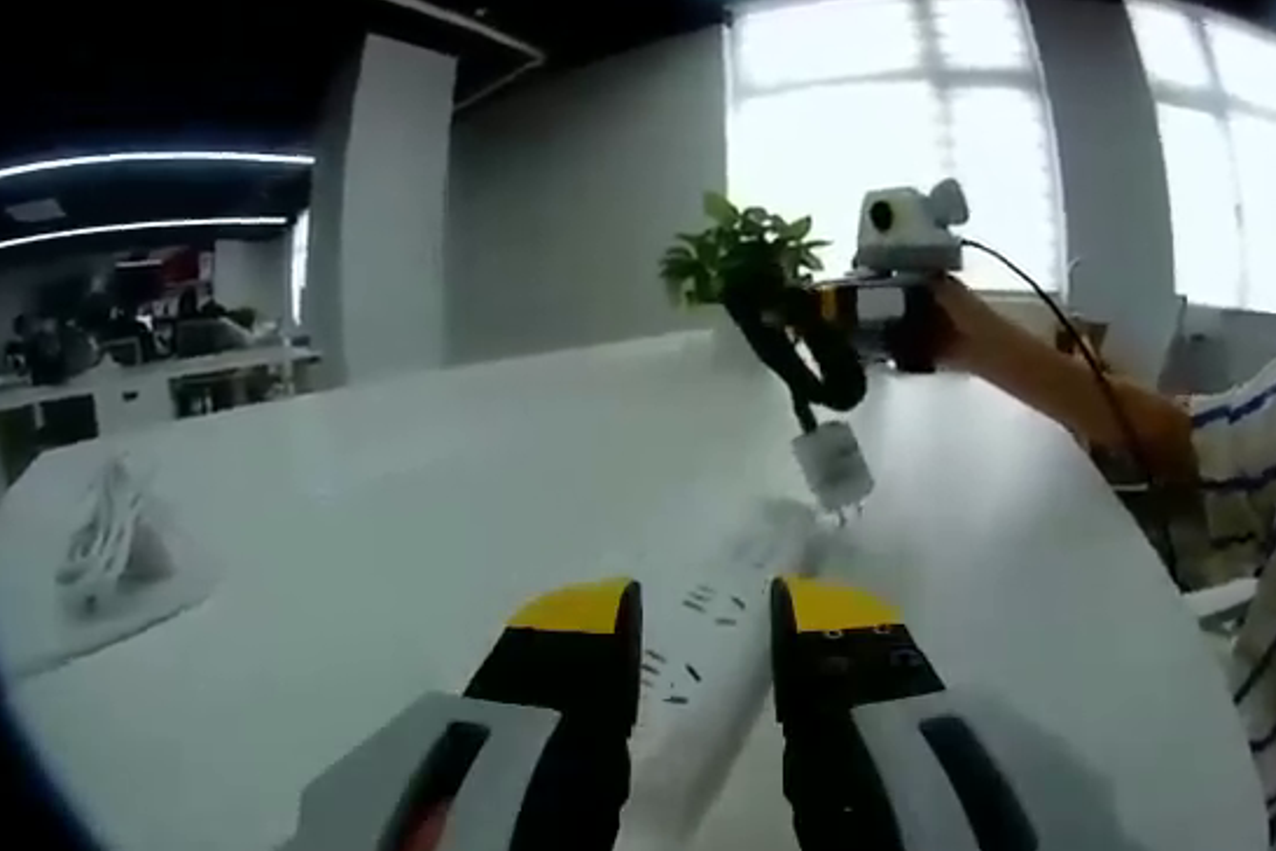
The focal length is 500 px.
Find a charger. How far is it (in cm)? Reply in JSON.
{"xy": [833, 468], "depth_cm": 28.4}
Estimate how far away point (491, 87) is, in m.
3.018
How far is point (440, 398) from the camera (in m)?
0.725
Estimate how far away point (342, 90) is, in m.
2.032
